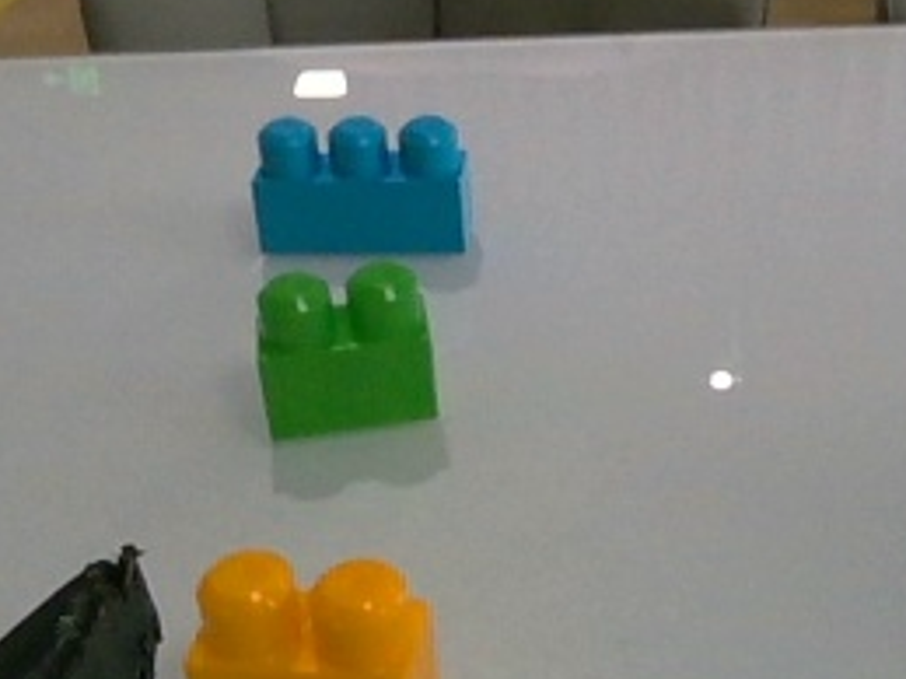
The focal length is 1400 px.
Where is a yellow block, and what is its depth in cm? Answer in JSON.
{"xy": [320, 666], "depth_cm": 38.1}
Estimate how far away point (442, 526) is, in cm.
48.9
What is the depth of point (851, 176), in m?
0.719
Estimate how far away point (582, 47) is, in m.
0.876
